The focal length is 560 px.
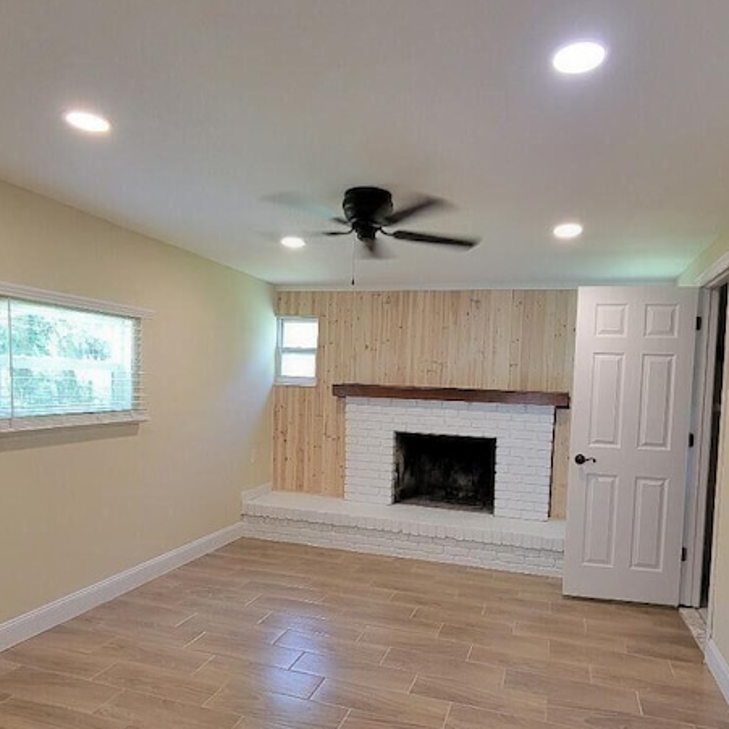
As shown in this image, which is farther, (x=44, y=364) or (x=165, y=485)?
(x=165, y=485)

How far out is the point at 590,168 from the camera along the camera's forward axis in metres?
2.32

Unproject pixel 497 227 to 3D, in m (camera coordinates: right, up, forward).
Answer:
(0.76, 0.77, 3.22)

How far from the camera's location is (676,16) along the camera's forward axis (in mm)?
1381

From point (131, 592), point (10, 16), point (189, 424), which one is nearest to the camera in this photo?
point (10, 16)

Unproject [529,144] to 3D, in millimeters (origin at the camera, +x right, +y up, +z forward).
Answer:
(616, 812, 2122)

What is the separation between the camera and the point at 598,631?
10.5ft

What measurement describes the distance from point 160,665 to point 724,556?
2851mm

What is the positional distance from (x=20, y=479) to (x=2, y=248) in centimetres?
118

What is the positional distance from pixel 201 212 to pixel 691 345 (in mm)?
3146

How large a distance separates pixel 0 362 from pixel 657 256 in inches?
156

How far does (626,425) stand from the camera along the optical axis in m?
3.69

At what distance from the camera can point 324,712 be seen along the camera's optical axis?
7.52ft

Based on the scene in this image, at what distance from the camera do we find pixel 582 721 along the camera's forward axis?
226cm

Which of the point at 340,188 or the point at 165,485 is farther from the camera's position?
the point at 165,485

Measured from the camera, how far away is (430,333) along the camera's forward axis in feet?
16.9

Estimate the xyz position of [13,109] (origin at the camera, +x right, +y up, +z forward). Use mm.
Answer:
(-1225, 884, 2040)

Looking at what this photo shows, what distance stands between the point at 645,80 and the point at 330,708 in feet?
8.50

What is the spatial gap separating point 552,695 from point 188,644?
1.86 meters

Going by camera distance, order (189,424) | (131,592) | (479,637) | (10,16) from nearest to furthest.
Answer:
(10,16) → (479,637) → (131,592) → (189,424)

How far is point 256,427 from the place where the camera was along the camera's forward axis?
17.3ft

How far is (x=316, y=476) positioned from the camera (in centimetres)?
545

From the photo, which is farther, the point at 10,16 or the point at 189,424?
the point at 189,424
